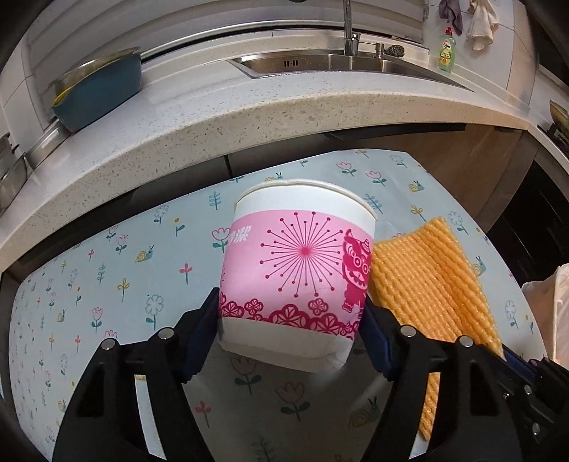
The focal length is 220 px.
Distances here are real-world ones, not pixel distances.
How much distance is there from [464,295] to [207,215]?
196 mm

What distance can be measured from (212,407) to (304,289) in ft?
0.291

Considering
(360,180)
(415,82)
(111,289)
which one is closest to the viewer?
(111,289)

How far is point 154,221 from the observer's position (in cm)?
18.0

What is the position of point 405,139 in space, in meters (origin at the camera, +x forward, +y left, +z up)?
(0.256, -0.169, 0.128)

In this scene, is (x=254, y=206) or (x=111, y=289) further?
(x=111, y=289)

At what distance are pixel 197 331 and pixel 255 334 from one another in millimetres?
24

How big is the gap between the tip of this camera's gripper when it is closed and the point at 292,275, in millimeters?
43

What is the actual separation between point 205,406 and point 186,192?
0.191 meters

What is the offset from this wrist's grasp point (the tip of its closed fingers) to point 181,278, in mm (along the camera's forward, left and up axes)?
(12, 74, 1)

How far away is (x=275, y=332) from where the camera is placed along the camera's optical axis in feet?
0.274

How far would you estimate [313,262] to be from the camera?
93mm

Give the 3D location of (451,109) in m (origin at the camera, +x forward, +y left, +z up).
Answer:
(0.217, -0.246, 0.180)

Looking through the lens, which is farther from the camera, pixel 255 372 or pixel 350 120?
pixel 350 120

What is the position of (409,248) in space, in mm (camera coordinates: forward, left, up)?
(121, -78, -11)

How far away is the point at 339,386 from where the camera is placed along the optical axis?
0.093m

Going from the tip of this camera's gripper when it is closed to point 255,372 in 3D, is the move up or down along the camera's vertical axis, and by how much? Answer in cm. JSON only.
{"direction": "down", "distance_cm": 4.3}

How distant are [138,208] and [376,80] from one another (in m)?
0.324

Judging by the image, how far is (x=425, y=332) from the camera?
3.54 inches

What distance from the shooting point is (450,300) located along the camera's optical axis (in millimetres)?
93

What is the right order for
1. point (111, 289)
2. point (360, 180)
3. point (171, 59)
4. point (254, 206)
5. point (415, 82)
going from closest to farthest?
point (254, 206)
point (111, 289)
point (360, 180)
point (415, 82)
point (171, 59)

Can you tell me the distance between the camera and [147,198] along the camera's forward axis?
0.621ft

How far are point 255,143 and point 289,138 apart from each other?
33mm

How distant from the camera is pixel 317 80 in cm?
20.9

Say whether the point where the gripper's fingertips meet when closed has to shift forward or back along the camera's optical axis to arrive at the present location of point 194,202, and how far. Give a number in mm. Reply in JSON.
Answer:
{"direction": "forward", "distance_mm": 60}

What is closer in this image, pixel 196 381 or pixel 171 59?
pixel 196 381

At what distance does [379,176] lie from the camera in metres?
0.193
